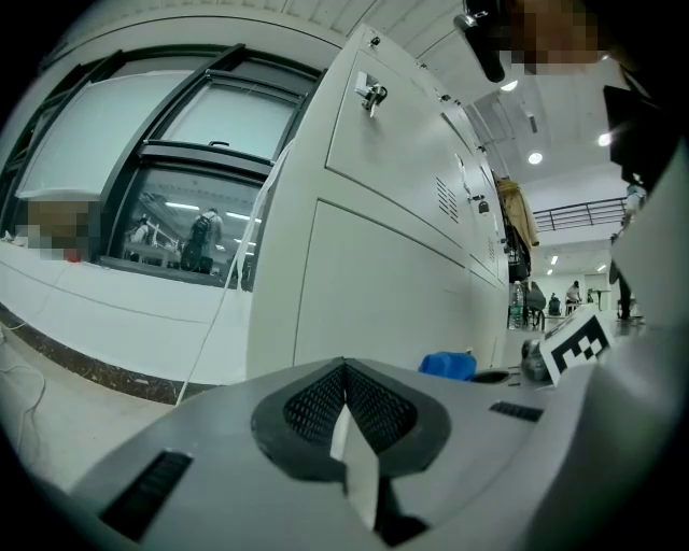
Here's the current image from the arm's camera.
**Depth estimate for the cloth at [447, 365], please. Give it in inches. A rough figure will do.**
6 inches.

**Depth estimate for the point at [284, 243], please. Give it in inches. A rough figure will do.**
4 inches.

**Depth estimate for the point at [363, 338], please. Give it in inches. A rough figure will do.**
5 inches.

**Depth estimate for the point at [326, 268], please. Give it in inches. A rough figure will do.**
5 inches.

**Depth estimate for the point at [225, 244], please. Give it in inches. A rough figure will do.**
28 inches.

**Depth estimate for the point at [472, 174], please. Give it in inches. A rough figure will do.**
14 inches.

